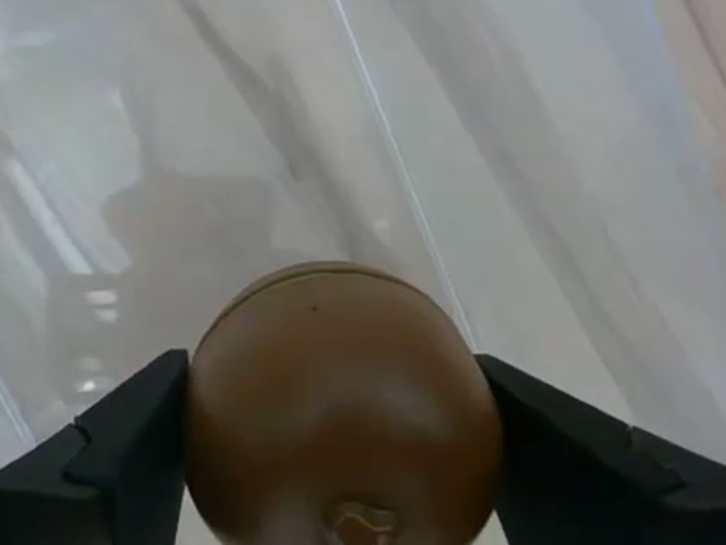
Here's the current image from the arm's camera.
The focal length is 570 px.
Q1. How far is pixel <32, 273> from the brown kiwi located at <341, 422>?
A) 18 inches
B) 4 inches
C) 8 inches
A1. B

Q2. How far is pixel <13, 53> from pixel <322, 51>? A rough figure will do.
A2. 3 inches

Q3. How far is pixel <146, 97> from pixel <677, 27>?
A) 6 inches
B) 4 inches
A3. A

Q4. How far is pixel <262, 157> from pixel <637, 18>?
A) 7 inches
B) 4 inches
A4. B

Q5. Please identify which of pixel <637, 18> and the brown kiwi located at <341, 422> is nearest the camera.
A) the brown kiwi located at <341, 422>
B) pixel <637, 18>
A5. A

